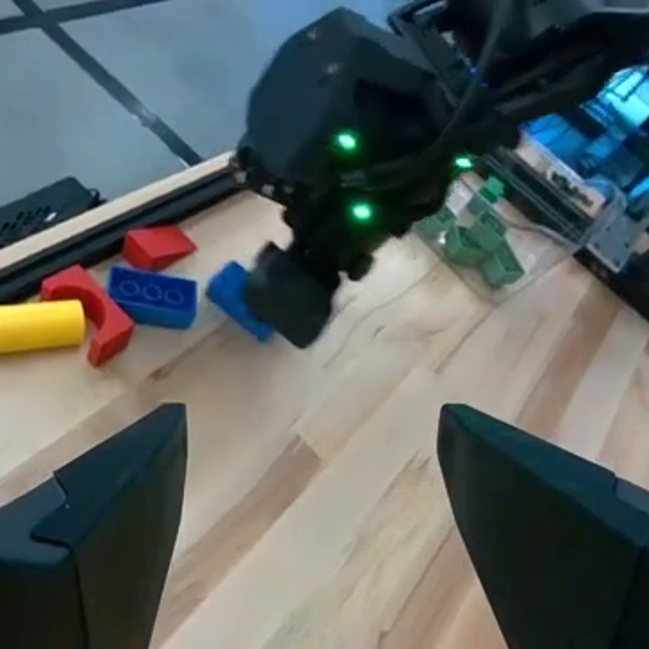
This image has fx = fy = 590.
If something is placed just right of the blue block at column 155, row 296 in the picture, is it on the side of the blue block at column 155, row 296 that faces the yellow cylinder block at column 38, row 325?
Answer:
no
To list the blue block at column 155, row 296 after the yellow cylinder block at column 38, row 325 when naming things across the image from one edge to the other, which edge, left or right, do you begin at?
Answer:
left
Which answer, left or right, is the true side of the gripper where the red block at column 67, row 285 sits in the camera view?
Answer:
left
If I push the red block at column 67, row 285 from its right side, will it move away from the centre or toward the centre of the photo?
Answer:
away from the centre
